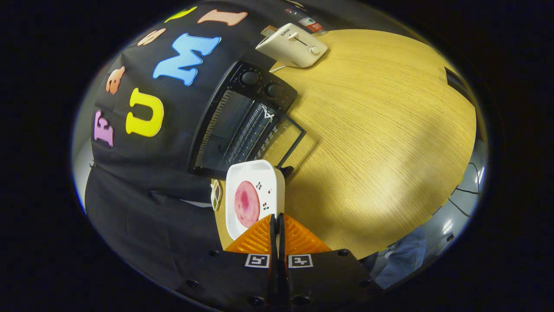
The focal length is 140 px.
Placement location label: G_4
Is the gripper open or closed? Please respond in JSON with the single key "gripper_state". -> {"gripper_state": "closed"}
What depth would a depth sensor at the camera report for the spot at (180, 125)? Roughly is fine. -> roughly 0.61m
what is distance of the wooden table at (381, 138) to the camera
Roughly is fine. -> roughly 0.15m
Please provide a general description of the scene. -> A fisheye view shows a light wooden tabletop bearing a white toaster and a black toaster oven with its door open. A gripper with orange fingertips is positioned at a white dish that has a pink, round shape in it. Colourful letters are attached to a dark cloth beside the table.
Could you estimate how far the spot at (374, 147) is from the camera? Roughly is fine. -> roughly 0.15m
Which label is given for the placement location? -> The label is G_4.
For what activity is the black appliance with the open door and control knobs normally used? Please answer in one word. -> Cooking
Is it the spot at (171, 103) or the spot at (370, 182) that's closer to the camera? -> the spot at (370, 182)
